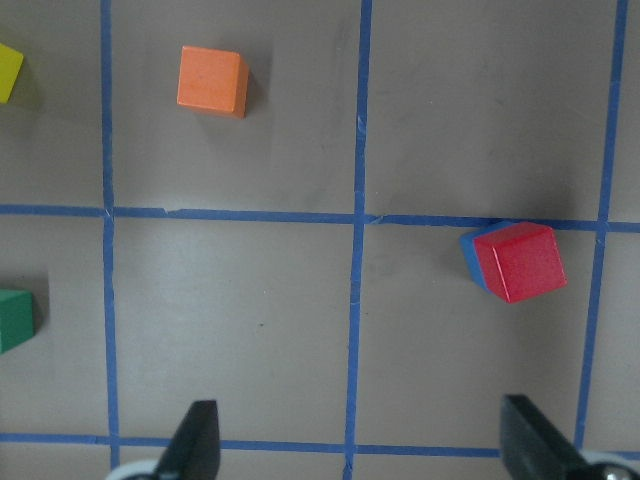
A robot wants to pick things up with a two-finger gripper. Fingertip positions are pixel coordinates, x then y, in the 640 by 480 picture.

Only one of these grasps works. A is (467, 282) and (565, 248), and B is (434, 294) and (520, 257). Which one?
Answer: A

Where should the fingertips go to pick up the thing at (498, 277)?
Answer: [[513, 305], [517, 209]]

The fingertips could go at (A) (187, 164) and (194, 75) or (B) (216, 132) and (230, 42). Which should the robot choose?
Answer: B

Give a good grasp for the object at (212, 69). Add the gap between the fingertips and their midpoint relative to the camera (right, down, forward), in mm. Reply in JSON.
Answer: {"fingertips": [[170, 81], [264, 91]], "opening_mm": 86, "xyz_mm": [-99, -137, 420]}

